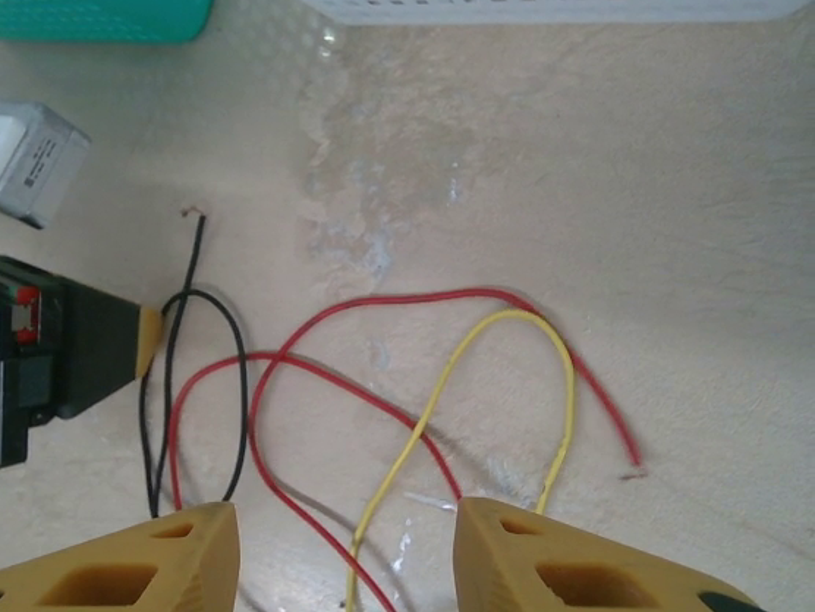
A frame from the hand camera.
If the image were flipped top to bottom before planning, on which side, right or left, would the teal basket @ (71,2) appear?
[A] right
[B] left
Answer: B
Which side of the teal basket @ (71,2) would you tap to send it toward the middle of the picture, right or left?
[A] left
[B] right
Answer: A
